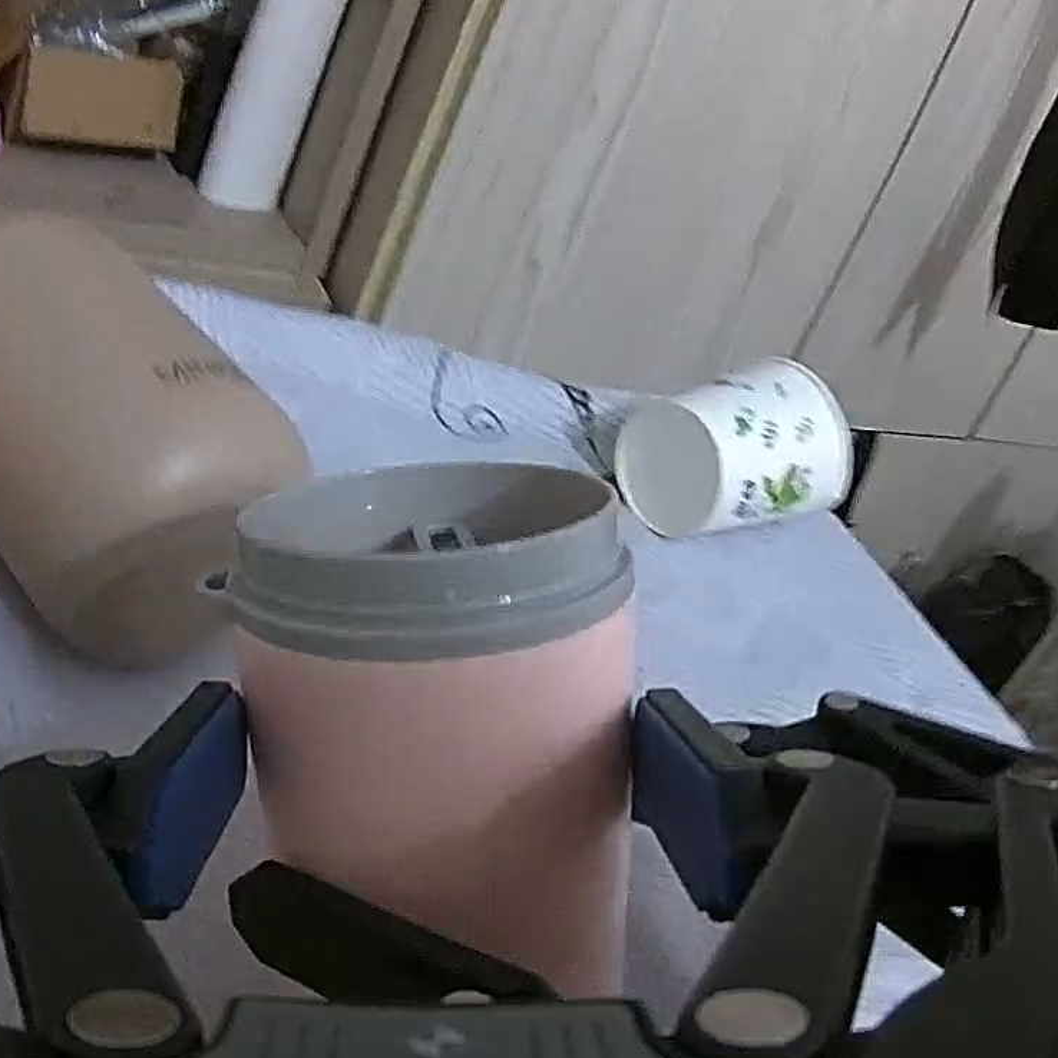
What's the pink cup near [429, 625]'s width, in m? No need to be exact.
0.05
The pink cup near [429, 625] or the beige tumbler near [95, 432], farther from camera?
beige tumbler
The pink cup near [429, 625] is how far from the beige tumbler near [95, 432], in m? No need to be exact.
0.12
